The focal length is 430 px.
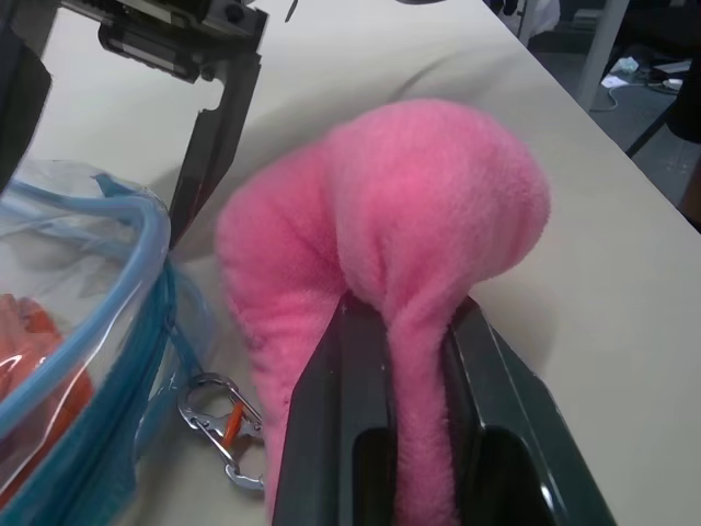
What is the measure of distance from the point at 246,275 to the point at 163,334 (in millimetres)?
38

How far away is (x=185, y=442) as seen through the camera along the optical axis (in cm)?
11.2

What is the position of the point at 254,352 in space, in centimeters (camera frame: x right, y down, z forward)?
(-2.3, 2.1, 10.2)

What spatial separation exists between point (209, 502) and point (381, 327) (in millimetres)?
67

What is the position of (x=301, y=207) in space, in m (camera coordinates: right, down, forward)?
(-0.010, -0.012, 0.090)

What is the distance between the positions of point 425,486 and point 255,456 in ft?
0.200

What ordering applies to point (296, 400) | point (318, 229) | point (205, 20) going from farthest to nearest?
point (205, 20)
point (318, 229)
point (296, 400)

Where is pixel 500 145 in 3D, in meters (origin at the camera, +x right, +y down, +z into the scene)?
(0.026, -0.020, 0.073)

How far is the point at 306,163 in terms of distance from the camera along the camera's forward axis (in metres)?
0.095

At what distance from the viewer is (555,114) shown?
0.255 metres

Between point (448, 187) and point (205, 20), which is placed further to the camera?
point (205, 20)

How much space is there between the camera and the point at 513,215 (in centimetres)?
7.4

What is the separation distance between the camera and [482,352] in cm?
6.4

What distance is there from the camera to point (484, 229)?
6.8cm

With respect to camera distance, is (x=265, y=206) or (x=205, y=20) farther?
(x=205, y=20)

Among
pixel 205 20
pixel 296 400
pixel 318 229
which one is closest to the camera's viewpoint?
pixel 296 400

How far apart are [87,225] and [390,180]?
137 millimetres

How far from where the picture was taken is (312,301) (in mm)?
95

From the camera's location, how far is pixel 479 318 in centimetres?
7.0

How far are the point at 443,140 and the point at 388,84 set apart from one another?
0.240 metres

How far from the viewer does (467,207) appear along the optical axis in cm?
6.6

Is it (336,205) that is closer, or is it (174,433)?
(336,205)

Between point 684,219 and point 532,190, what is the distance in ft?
0.494
